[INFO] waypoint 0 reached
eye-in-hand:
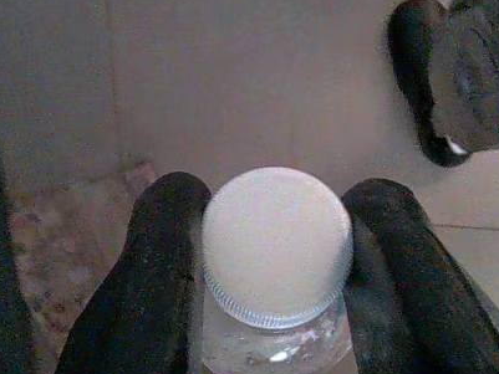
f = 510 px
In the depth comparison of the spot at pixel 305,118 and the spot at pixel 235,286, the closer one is the spot at pixel 235,286.
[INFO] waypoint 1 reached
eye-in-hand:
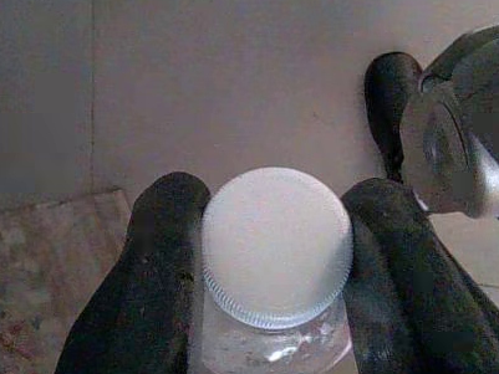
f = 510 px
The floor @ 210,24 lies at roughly 61.3 cm from the camera.
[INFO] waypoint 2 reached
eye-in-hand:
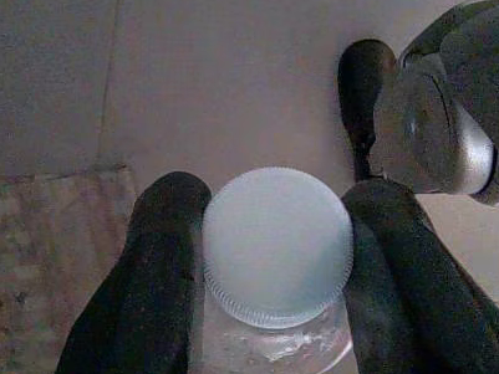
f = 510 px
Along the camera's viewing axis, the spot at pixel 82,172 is 65.8 cm out.
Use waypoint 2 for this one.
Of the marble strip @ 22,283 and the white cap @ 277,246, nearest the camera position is the white cap.
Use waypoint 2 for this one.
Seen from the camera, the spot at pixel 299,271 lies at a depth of 8.7 cm.
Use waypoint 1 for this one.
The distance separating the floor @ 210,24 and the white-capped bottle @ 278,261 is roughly 56.8 cm.
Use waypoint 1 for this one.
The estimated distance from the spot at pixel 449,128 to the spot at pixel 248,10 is 38.7 cm.
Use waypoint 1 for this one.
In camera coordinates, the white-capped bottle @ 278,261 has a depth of 8.9 cm.
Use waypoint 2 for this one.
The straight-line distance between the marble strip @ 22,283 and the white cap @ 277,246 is 69.2 cm.
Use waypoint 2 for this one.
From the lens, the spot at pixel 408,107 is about 29.7 cm away.
